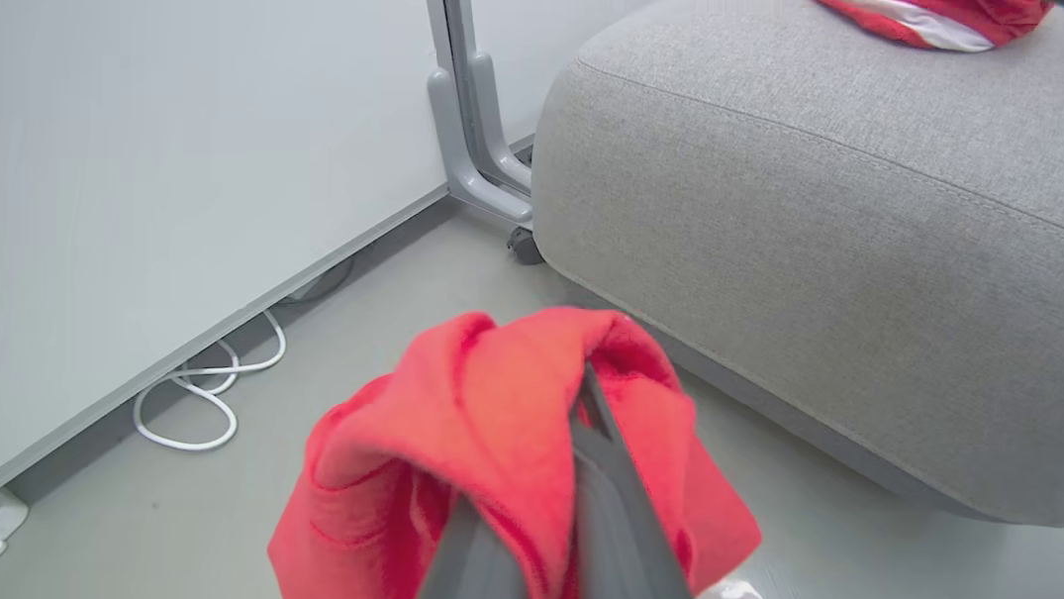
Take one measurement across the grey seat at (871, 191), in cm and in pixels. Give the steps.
True span ≈ 36.9 cm
Edge pixels: (855, 469), (881, 40)
Apparent span = √((881 − 855)² + (469 − 40)²) = 430 px
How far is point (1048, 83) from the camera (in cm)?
31.5
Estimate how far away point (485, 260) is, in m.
0.777
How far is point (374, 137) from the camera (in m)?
0.634
